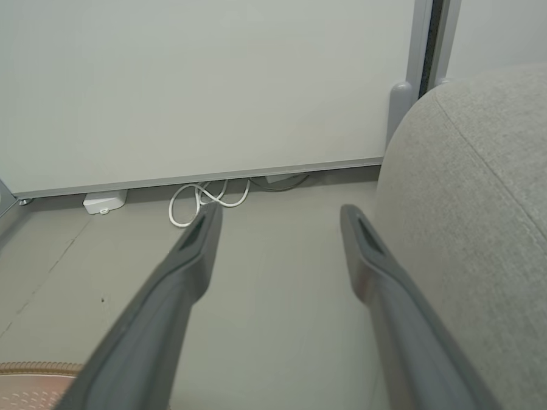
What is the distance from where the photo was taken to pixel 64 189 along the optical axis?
74.6cm

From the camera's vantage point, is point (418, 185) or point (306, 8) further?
point (306, 8)

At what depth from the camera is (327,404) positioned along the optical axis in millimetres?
392

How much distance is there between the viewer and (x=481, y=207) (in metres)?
0.175

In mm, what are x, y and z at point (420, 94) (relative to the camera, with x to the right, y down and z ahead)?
(290, -219, 572)

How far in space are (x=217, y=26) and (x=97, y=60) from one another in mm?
234

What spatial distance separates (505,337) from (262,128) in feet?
1.791

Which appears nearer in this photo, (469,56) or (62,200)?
(469,56)

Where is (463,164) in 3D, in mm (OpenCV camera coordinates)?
(134, -29, 205)

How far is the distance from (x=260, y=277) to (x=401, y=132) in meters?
0.363

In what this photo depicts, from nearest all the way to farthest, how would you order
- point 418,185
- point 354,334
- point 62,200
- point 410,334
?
1. point 410,334
2. point 418,185
3. point 354,334
4. point 62,200

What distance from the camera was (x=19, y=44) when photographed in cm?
52.4

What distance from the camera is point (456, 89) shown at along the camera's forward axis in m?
0.273

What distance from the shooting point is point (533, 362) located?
0.396ft

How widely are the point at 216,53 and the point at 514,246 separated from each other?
52.7cm

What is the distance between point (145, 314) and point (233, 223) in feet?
2.022

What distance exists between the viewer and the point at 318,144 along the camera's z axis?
0.638 meters

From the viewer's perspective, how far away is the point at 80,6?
48.2 centimetres

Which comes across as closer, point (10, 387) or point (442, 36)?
point (10, 387)

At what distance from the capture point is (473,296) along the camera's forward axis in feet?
0.530

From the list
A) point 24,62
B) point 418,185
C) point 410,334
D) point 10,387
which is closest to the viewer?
point 410,334

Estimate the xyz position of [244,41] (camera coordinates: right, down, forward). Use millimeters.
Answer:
(-51, -284, 510)

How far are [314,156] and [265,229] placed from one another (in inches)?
7.69
